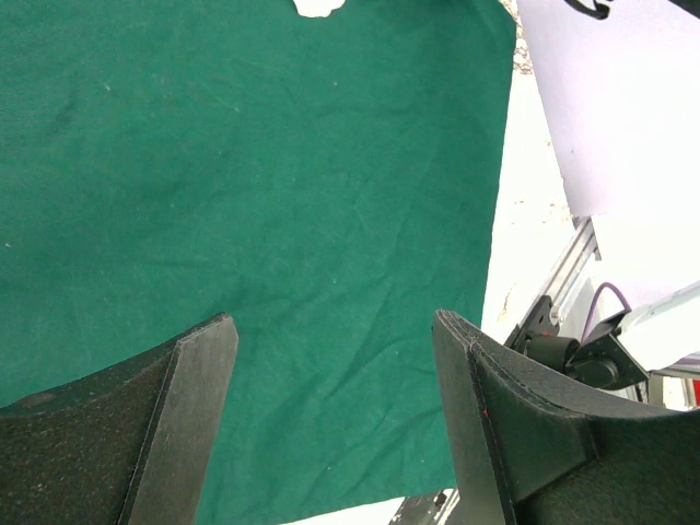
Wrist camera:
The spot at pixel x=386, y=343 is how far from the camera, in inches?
15.8 inches
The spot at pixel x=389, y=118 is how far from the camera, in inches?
15.9 inches
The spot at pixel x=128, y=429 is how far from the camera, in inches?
3.0 inches
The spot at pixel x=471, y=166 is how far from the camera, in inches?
19.5 inches
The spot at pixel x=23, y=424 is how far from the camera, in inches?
2.1 inches
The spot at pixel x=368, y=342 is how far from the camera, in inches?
15.1 inches
